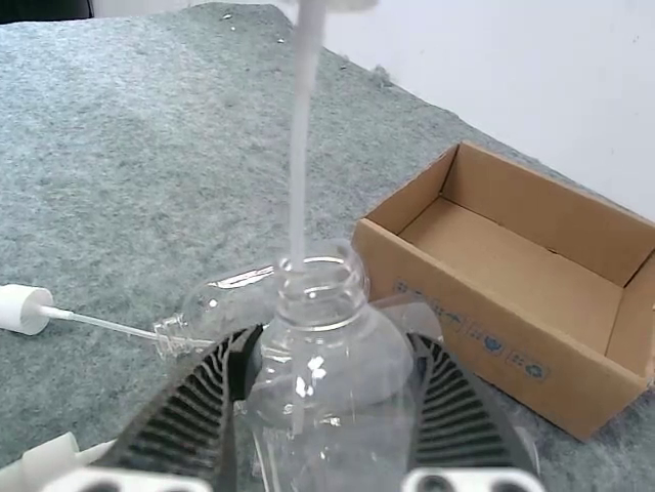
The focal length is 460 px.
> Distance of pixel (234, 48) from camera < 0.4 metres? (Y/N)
N
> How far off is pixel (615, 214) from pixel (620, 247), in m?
About 0.025 metres
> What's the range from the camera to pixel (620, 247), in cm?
About 32.3 centimetres
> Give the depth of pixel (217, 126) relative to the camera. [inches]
About 16.3 inches
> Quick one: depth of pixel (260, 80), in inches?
About 19.8 inches
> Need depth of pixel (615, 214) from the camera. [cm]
About 31.5 centimetres
